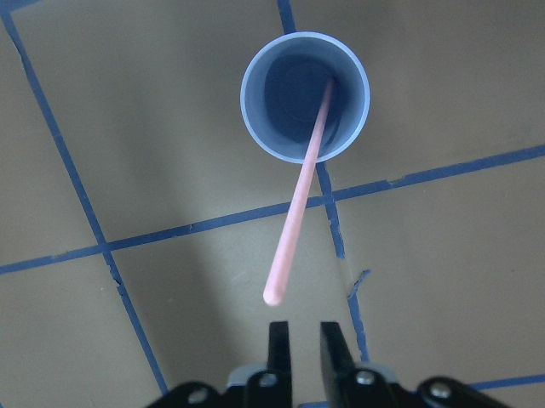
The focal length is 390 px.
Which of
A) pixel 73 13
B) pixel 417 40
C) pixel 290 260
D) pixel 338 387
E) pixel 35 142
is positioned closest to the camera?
pixel 338 387

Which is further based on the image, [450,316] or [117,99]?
[450,316]

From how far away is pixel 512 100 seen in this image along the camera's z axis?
0.321 m

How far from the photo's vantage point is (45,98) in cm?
36.9

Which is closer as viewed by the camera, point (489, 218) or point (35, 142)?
point (489, 218)

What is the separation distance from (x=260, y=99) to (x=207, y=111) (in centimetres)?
8.7

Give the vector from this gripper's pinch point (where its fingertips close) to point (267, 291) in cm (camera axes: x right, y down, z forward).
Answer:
(-1.5, -2.2, 0.6)

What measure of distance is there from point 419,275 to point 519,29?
8.90 inches

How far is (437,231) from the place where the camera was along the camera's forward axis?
36.4 cm

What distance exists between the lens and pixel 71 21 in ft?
1.127

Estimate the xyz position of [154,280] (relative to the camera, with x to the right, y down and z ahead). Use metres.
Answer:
(-0.131, 0.084, 0.419)

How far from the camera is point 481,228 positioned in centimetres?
35.8

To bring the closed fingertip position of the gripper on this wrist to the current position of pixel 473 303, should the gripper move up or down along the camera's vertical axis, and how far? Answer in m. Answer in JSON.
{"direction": "down", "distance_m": 0.040}

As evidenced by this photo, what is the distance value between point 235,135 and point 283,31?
97 mm

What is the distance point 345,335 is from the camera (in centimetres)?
41.2

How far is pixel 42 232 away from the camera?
0.417 metres

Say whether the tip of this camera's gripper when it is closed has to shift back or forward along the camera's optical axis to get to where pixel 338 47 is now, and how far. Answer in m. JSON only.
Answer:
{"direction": "forward", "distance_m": 0.068}

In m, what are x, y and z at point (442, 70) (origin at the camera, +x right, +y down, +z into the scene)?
(0.135, -0.107, 0.321)

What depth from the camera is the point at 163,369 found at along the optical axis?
457 millimetres

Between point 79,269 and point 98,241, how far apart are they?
44mm

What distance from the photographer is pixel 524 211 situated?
0.349 metres

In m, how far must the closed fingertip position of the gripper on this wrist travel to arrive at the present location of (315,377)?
0.308

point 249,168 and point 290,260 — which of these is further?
point 249,168

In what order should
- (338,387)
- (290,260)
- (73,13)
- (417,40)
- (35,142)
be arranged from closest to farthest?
(338,387)
(290,260)
(417,40)
(73,13)
(35,142)

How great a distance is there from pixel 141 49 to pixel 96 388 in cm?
40.0

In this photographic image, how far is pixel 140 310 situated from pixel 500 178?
15.12 inches

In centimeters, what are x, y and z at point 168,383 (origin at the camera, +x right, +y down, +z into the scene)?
(-12.9, 21.5, 46.3)
